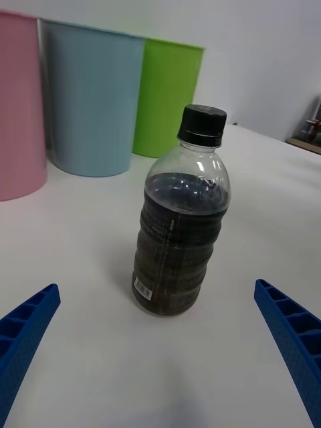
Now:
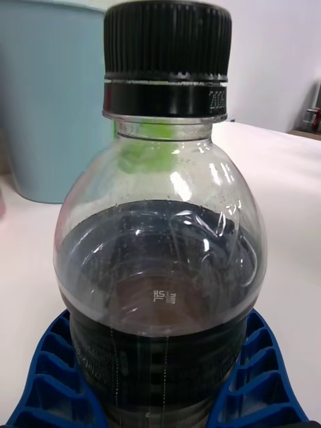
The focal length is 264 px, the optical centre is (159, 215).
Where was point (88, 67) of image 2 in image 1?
[126, 76]
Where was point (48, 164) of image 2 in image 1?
[86, 146]
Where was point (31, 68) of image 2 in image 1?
[86, 74]
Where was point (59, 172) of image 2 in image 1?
[93, 153]
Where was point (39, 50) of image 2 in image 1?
[94, 62]
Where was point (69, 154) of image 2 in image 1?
[103, 140]
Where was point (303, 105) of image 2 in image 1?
[304, 116]
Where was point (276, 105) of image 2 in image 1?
[277, 114]
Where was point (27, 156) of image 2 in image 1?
[70, 137]
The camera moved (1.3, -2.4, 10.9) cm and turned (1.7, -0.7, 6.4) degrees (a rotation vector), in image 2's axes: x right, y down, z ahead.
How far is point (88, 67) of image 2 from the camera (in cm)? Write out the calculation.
In image 1: (126, 76)
Lens distortion: small
Without the rotation = (126, 76) rotated by (-1.7, 0.7, -6.4) degrees = (115, 90)
Parallax in x = 115 - 88 = 27 px
Pixels from centre = 115 - 159 = -44 px
Depth = (focal length * move right - pixels from centre * move ahead) / parallax = (264 * 1.3 - (-44) * 10.9) / 27 = (343.2 - (-479.6)) / 27 = 822.8 / 27 = 30.5 cm
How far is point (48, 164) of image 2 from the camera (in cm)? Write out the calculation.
In image 1: (86, 146)
Lens distortion: small
Without the rotation = (86, 146) rotated by (-1.7, 0.7, -6.4) degrees = (83, 163)
Parallax in x = 83 - 48 = 35 px
Pixels from centre = 83 - 159 = -76 px
Depth = (focal length * move right - pixels from centre * move ahead) / parallax = (264 * 1.3 - (-76) * 10.9) / 35 = (343.2 - (-828.4)) / 35 = 1171.6 / 35 = 33.5 cm
